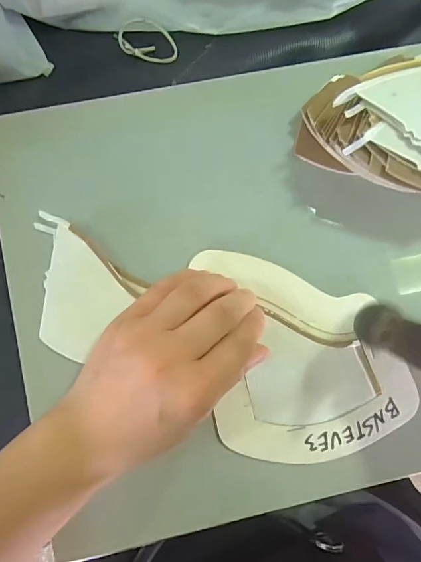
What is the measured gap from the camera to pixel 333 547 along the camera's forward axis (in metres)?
0.224

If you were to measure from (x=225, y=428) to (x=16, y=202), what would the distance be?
20.0 cm

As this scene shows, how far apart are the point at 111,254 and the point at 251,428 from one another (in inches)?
5.62

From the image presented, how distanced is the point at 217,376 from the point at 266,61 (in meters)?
0.239

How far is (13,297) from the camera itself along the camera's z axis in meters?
0.241

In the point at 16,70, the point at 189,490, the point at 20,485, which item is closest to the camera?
the point at 20,485

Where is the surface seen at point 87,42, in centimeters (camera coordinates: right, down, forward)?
(-9.2, -17.8, 28.1)

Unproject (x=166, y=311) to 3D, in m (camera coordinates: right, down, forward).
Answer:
(-0.023, 0.016, 0.196)

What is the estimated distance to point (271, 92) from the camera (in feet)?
0.859

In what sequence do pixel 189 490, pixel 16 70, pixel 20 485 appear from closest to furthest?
1. pixel 20 485
2. pixel 189 490
3. pixel 16 70

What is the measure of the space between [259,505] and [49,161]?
261 mm

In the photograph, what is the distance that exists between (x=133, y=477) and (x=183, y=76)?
28.0cm

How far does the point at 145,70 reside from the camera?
11.17 inches

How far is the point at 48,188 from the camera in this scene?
9.71 inches

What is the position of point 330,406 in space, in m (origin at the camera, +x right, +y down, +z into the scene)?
(0.078, 0.081, 0.243)

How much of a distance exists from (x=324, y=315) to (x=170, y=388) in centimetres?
11.9

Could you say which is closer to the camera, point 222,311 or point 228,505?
point 222,311

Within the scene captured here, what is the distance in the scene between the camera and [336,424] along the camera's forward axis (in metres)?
0.242

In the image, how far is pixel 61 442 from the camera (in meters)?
0.199

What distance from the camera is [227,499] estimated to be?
0.779 ft

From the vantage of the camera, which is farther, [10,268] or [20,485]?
[10,268]

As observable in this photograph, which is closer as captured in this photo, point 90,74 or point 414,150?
point 414,150

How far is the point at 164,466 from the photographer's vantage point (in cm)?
23.2
